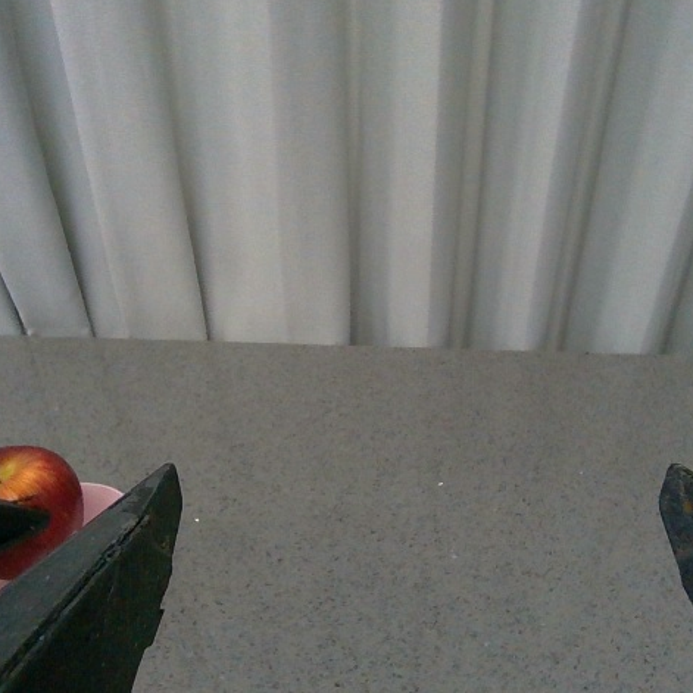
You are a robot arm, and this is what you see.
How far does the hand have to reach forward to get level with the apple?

200 mm in the pointing direction.

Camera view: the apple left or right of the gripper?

Left, no doubt.

